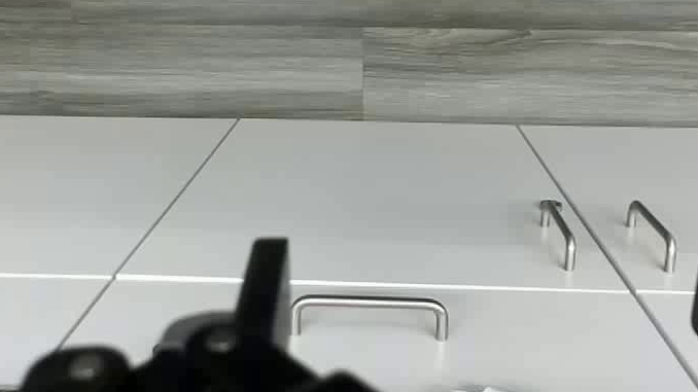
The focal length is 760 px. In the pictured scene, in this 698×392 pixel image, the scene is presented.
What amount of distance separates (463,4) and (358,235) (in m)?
0.41

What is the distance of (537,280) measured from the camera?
22.81 inches

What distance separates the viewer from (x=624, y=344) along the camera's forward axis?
49.3cm

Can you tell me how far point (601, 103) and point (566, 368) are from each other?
561 mm

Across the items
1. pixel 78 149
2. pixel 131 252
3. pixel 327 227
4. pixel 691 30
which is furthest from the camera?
pixel 691 30

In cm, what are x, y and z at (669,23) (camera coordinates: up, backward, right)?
(21.1, -91.9, 39.1)

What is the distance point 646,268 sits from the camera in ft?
1.94

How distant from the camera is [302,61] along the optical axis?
95.1 centimetres

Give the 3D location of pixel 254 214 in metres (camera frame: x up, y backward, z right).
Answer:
(-0.017, -0.689, -0.086)

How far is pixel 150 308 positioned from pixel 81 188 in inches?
10.34

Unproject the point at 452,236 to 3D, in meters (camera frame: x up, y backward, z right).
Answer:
(-0.035, -0.652, 0.089)

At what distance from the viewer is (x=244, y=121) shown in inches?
38.07

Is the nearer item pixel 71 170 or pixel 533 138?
pixel 71 170

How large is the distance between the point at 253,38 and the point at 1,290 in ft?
1.61

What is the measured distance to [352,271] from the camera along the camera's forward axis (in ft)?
1.93

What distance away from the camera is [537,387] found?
455 millimetres

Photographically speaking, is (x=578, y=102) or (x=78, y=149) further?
(x=578, y=102)

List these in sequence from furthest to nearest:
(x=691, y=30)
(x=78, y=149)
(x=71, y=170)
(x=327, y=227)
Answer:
(x=691, y=30), (x=78, y=149), (x=71, y=170), (x=327, y=227)

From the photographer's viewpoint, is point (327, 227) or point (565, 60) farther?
point (565, 60)

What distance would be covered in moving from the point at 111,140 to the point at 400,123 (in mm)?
356

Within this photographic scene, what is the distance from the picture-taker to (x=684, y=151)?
86.8cm

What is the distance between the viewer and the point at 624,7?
915 mm

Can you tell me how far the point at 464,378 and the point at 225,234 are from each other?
0.884ft
